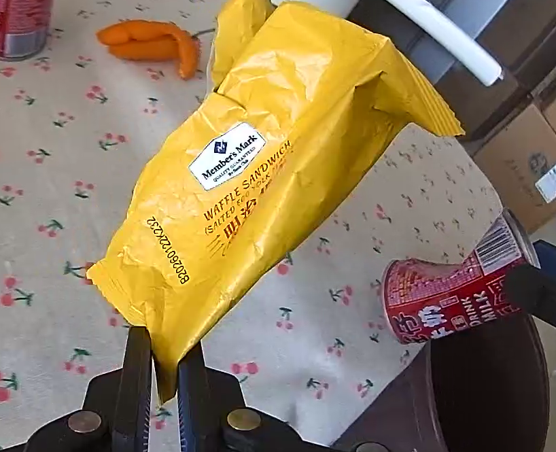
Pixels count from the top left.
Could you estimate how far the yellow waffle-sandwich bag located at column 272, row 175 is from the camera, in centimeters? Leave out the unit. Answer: 8.1
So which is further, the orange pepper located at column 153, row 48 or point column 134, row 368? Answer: orange pepper located at column 153, row 48
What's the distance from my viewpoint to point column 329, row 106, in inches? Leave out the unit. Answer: 3.1
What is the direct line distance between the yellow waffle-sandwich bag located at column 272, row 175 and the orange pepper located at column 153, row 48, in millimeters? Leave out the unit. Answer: 214
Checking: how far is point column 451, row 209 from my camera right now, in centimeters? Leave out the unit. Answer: 36.7
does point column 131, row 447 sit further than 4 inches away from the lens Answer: No.
